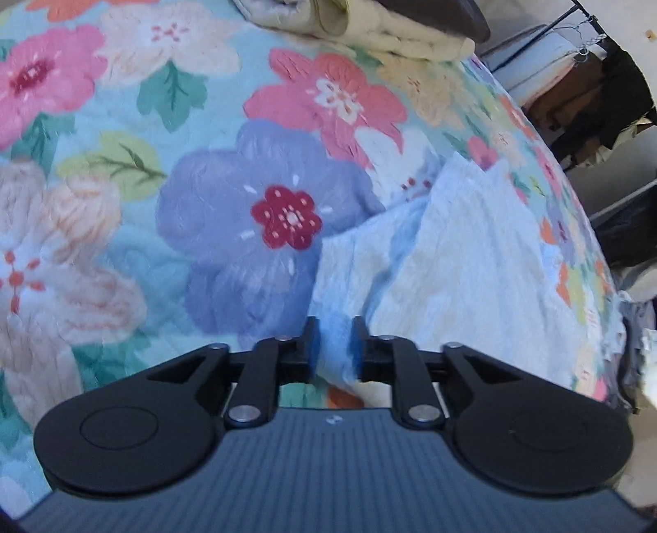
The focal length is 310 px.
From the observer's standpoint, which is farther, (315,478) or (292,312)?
(292,312)

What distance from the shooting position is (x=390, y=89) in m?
0.322

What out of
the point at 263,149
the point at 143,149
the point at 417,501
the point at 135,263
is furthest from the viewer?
the point at 263,149

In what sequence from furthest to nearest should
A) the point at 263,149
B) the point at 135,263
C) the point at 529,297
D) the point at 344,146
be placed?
the point at 529,297, the point at 344,146, the point at 263,149, the point at 135,263

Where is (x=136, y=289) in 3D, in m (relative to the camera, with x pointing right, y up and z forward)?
(-0.104, -0.019, 0.138)

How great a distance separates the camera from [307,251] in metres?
0.200

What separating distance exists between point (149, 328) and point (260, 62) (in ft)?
0.791

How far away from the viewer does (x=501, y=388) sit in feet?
0.213

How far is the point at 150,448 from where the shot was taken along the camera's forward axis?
0.044 m

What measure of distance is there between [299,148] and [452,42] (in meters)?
0.453

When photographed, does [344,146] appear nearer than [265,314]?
No

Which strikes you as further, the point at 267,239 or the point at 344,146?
the point at 344,146

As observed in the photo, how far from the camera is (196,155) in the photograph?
0.597ft

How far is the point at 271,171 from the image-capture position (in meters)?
0.207

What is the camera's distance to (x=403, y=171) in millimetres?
273

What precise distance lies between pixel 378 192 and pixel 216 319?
160mm

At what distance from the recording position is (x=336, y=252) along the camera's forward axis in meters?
0.184

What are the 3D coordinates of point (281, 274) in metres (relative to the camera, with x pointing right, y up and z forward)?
(-0.031, -0.013, 0.185)

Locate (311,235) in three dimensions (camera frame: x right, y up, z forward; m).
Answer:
(-0.014, 0.012, 0.206)

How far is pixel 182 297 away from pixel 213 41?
239 mm

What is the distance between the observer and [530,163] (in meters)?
0.538

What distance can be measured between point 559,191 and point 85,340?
895 mm

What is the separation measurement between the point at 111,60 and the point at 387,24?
0.328 metres
